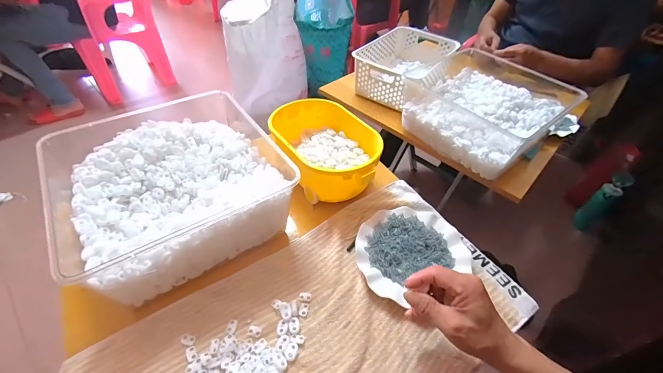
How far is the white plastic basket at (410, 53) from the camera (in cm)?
91.3
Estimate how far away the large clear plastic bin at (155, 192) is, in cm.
51.1
